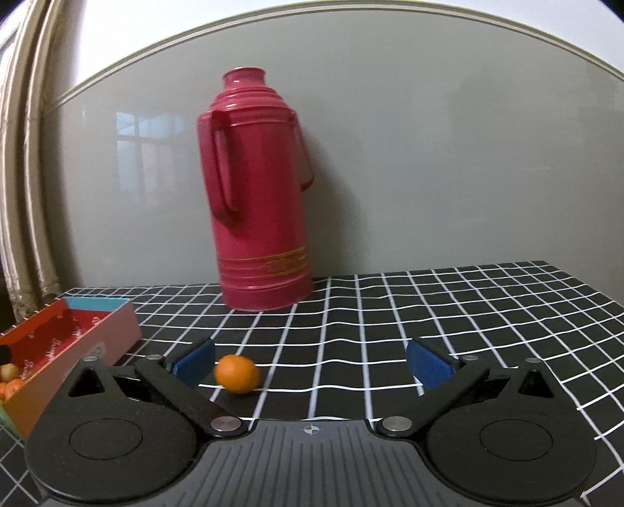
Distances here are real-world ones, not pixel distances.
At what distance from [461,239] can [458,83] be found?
1.021 feet

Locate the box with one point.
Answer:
(78, 339)

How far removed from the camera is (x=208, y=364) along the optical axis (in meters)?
0.116

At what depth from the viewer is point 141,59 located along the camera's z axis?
0.454 metres

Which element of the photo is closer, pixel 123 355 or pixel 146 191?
pixel 123 355

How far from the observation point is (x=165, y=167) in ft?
1.718

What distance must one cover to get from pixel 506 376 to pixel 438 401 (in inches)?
1.18

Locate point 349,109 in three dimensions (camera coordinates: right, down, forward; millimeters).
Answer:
(69, -288, 462)

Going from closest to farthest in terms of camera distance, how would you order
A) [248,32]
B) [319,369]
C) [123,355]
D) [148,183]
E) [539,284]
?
[319,369] → [123,355] → [539,284] → [248,32] → [148,183]

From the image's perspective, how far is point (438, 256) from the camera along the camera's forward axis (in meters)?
0.517

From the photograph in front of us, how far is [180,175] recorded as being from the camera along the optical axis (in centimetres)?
52.6

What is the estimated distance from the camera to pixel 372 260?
53.4 cm

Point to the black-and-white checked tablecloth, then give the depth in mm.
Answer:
(429,312), 360 mm

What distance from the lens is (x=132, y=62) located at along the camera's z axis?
0.455 m

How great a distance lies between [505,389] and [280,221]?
1.186ft

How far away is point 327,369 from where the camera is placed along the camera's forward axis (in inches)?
10.77

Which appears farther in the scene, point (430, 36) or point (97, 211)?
point (97, 211)

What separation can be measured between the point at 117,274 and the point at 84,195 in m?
0.231

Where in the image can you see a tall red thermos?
(259, 203)

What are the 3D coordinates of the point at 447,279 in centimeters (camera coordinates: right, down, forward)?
(23.2, 1.7, 45.6)
